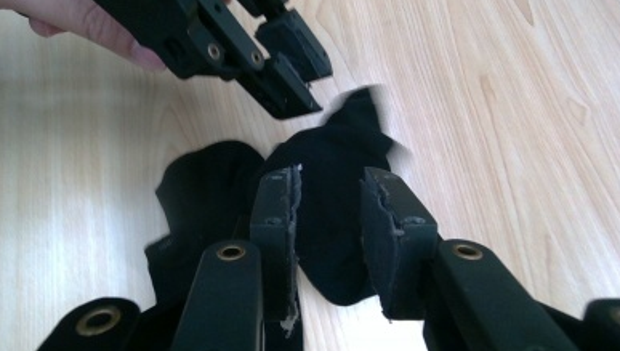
Say the depth of point (470, 63). I need it in mm. Digits only.
=> 256
Depth comparison between point (16, 34) and point (394, 300): which is farther?
=> point (16, 34)
Work out how far point (269, 92) is from the camera's viewpoint. I need it in mm. Digits only.
=> 159
Point (120, 209) or point (543, 76): which one is farther away from the camera?
=> point (543, 76)
